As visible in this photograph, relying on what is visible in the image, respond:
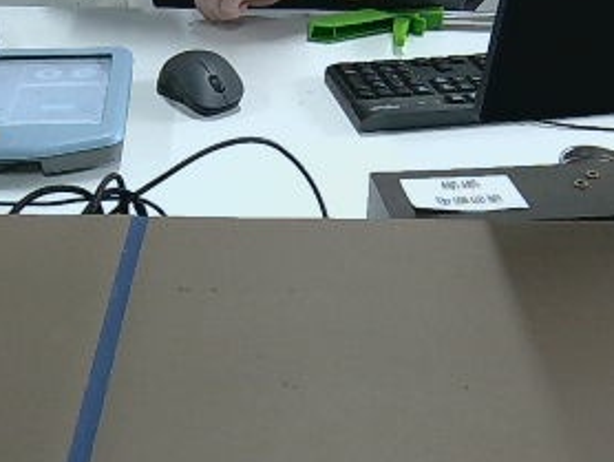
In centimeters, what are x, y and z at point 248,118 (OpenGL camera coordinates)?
(-5.6, 10.7, -97.8)

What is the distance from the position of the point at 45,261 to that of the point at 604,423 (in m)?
0.30

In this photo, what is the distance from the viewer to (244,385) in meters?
0.48

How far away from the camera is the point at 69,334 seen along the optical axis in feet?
1.66

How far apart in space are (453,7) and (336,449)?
0.88m

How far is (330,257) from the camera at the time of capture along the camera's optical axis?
0.57 m

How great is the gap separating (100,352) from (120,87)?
50.1 centimetres

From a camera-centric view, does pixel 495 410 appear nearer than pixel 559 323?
Yes

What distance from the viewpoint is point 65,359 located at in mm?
488

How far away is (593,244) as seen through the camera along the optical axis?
59.6cm

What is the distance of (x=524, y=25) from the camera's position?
620mm

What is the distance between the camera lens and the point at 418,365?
1.617 feet

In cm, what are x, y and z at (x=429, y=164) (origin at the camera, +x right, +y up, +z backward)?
(10.8, 5.8, -90.9)

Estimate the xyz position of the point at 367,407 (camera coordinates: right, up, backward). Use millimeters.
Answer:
(28, -81, -465)

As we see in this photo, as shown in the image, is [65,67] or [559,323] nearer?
[559,323]

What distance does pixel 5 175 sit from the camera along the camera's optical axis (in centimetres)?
85.5

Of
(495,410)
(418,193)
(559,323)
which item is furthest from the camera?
(418,193)

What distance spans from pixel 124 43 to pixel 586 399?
791mm

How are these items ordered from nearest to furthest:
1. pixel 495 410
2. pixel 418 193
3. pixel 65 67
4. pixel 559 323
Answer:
pixel 495 410 < pixel 559 323 < pixel 418 193 < pixel 65 67

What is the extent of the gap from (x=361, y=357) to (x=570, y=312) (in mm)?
119

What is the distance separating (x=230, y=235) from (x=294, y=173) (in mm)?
297

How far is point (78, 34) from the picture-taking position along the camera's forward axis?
1.16 metres

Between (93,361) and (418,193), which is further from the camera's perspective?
(418,193)
